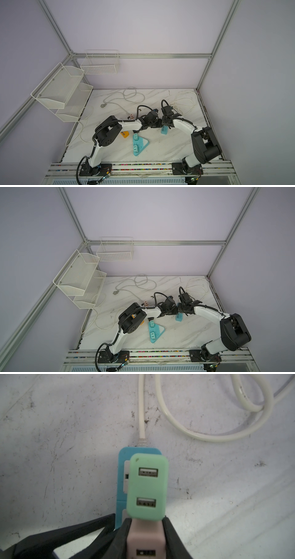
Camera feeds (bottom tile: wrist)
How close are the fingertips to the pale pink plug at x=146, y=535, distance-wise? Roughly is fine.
Roughly 3cm

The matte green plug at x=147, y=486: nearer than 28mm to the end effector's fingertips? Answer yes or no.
No

